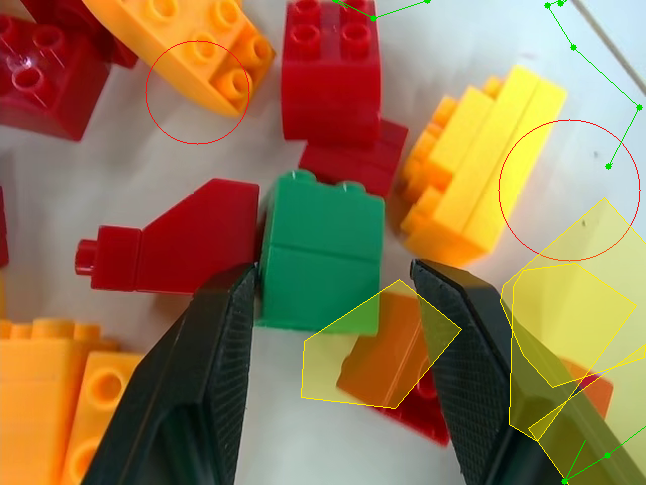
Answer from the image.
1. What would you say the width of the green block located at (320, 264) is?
Maybe 32 millimetres.
